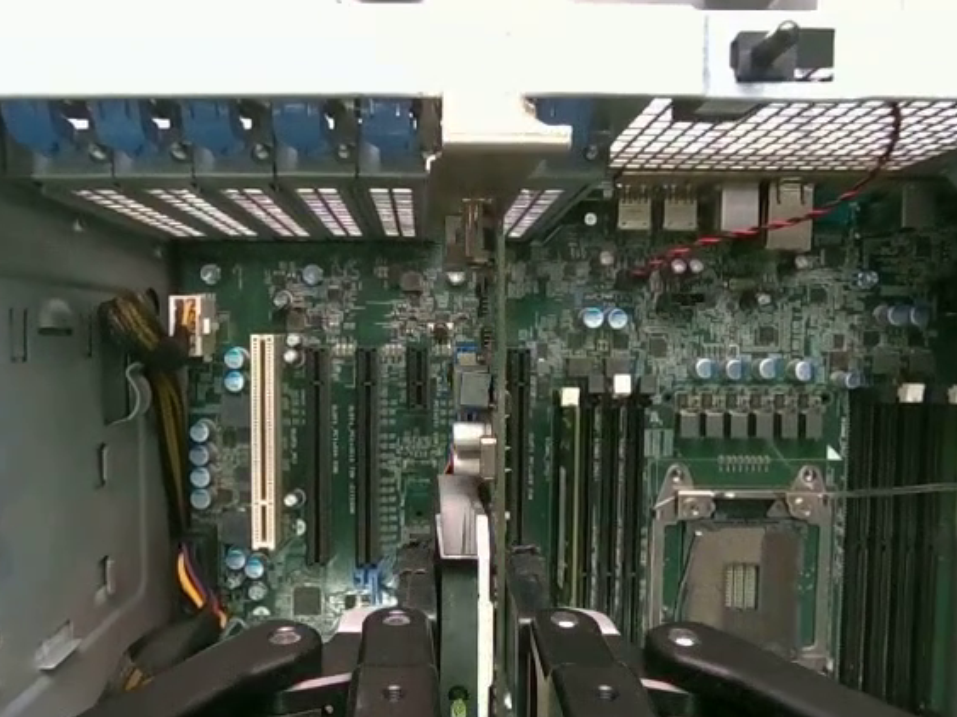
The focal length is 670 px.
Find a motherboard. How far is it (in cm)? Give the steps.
Position in the image: (699, 393)
Edge pixels: (193, 445), (946, 450)
Span in pixels = √((946 − 193)² + (450 − 445)²) = 753 px
Actual span ≈ 31.4 cm
Depth = focal length × actual span ÷ span in pixels = 670 × 31.4 ÷ 753 = 27.9 cm
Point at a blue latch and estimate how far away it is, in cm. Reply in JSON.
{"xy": [34, 124], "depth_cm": 15.2}
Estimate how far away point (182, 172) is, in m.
0.166
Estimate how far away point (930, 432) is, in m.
0.276
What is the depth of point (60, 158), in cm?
16.3
